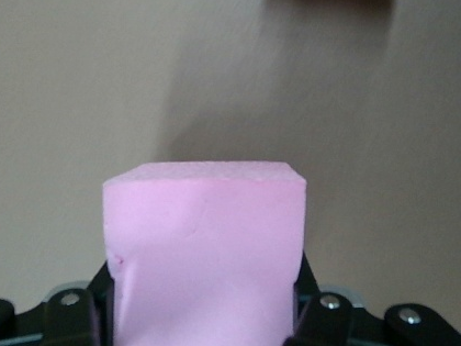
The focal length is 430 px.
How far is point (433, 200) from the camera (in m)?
0.194
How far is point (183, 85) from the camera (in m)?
0.202
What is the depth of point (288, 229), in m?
0.121
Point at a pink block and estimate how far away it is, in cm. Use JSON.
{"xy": [203, 236], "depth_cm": 12.1}
